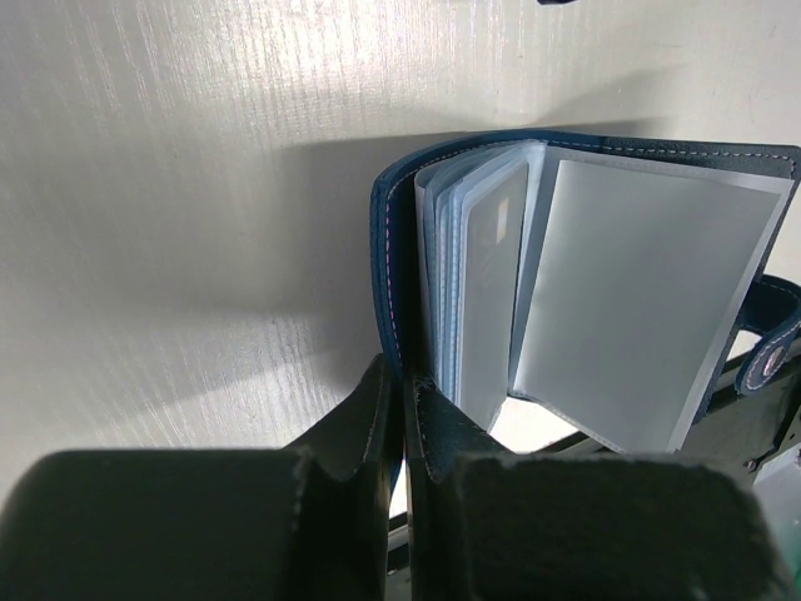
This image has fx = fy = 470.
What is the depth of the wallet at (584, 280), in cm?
16.6
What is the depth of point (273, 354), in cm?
15.2
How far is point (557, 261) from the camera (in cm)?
16.0
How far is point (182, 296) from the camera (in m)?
0.130
